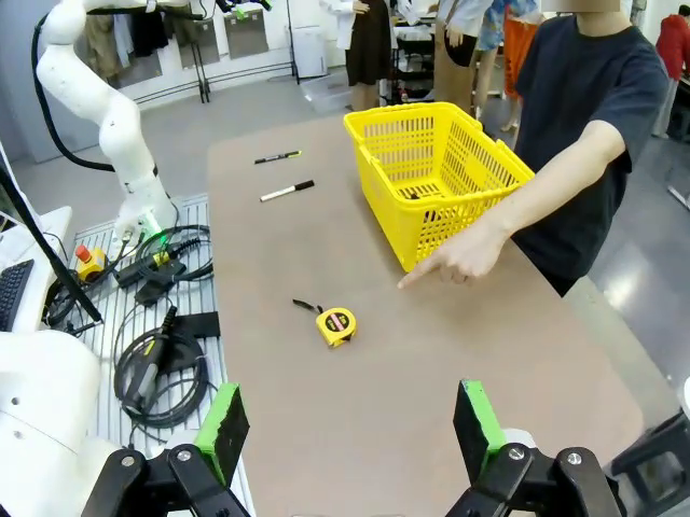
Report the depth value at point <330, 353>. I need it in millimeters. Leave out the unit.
604
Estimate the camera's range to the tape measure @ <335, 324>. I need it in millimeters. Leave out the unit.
620
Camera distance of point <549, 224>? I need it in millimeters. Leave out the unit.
793
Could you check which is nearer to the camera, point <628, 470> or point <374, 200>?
point <374, 200>
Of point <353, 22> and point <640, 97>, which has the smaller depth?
point <640, 97>
